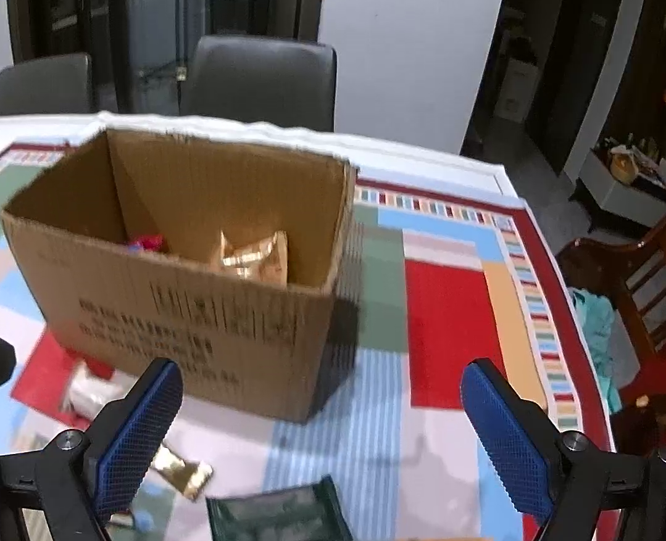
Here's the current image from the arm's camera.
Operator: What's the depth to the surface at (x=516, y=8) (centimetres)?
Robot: 269.6 centimetres, roughly.
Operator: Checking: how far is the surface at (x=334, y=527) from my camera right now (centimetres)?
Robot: 21.7 centimetres.
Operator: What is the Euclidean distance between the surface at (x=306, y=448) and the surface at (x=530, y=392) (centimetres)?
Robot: Close to 21.5 centimetres.
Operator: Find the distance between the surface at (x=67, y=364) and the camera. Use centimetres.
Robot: Roughly 27.4 centimetres.
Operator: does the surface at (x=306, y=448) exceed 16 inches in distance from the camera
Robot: no
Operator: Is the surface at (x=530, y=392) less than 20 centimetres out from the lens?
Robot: no
